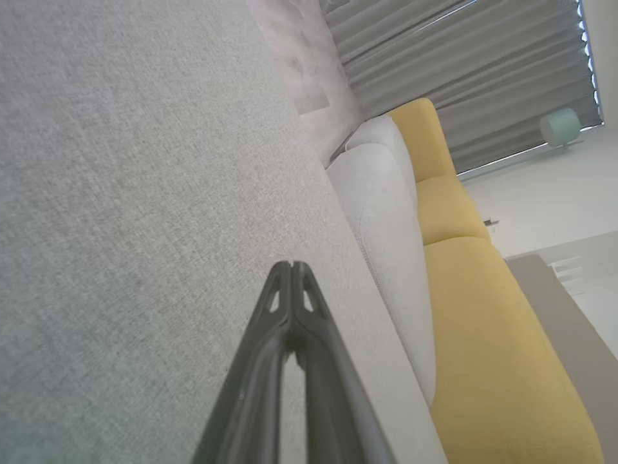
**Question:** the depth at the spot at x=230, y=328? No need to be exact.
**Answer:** 0.16 m

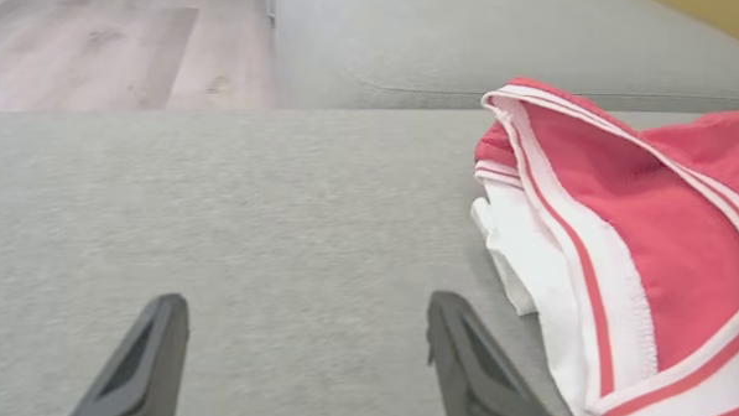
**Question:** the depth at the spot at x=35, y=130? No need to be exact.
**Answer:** 0.35 m

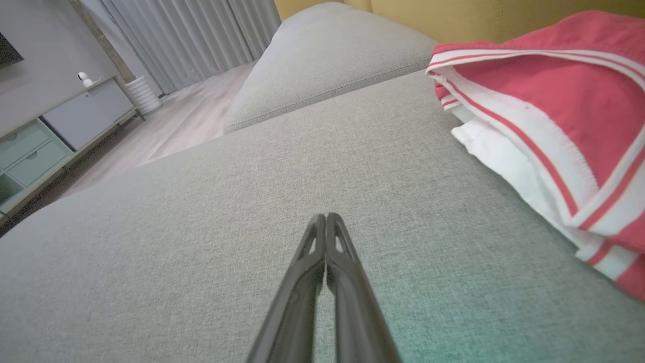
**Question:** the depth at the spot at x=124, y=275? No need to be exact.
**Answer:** 0.20 m

